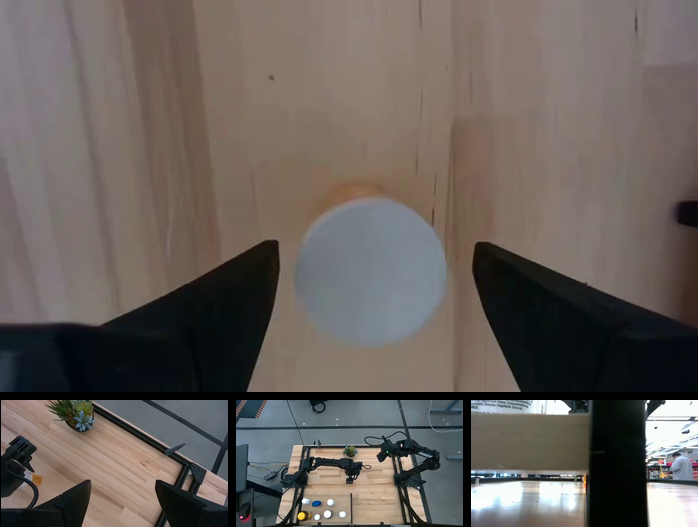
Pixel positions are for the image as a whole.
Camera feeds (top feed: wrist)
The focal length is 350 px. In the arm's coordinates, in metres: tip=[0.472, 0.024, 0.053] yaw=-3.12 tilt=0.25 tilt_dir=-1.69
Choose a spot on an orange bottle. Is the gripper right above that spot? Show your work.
Orange bottle: at (371, 273)
Spot straight below the gripper: (383, 261)
Gap right in the picture ≈ -0.003 m
Gap up in the picture ≈ -0.004 m
Picture right, in the arm's axes = (cos(yaw), sin(yaw)) = (cos(-3.12), sin(-3.12)) = (-1.000, -0.022)
Picture up, in the arm's axes = (-sin(yaw), cos(yaw)) = (0.022, -1.000)
Move = gap right × picture right + gap up × picture up = -0.003 × (-1.000, -0.022) + (-0.004) × (0.022, -1.000) = (0.003, 0.004) m
Goal = tip + move = (0.472, 0.024) + (0.003, 0.004) = (0.475, 0.028) m
Length of the move = √(0.003² + 0.004²) = 0.005 m
Lined up (within 0.02 m)? 0.005 < 0.02, so yes
